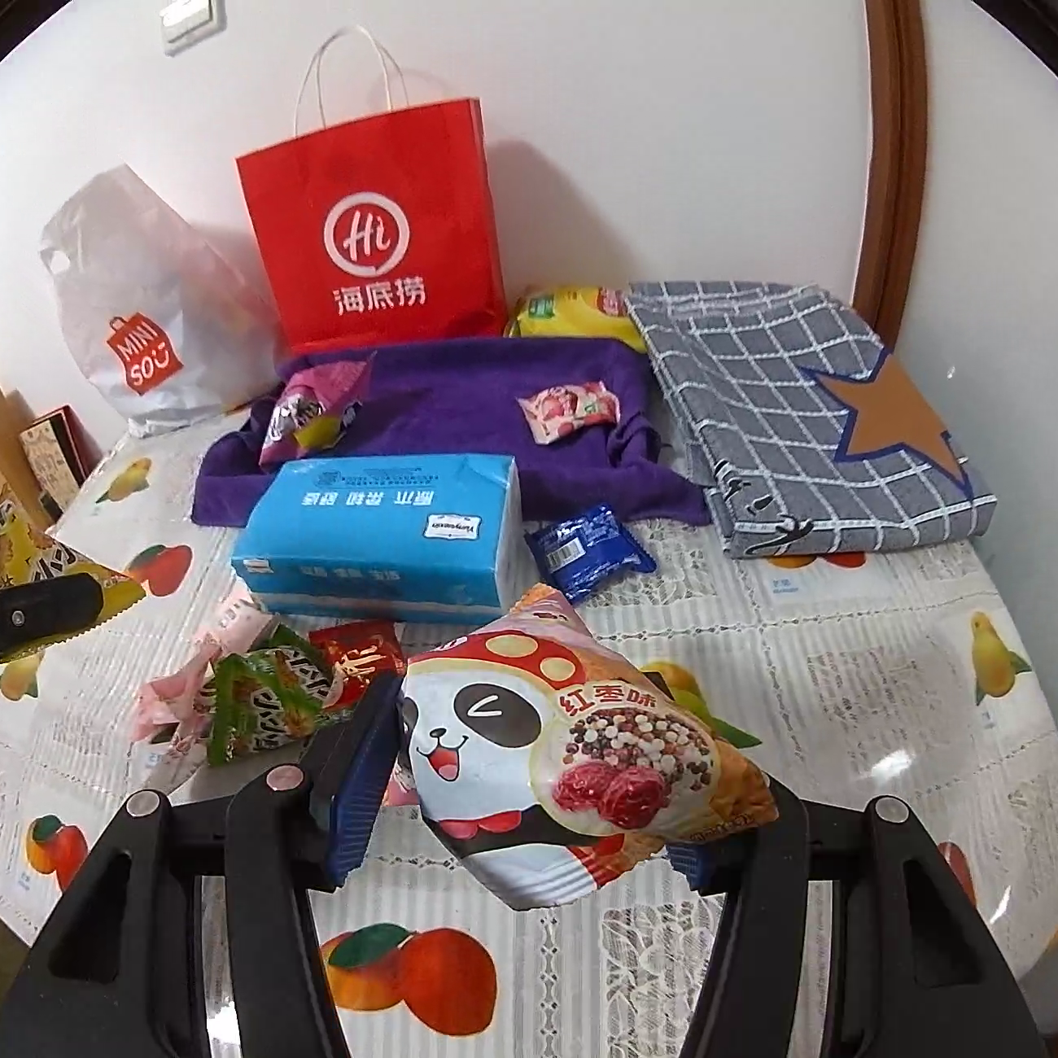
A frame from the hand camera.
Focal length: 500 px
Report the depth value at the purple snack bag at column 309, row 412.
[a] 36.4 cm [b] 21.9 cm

[a]

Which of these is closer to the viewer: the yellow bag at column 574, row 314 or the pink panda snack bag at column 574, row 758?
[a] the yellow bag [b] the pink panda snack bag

[b]

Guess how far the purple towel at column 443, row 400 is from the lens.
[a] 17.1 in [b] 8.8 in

[a]

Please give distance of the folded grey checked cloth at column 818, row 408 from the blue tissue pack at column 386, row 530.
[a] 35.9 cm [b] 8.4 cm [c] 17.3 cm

[a]

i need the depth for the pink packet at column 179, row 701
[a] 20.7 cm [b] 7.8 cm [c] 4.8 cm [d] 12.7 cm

[a]

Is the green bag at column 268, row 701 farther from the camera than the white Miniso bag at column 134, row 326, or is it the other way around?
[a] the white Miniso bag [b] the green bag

[a]

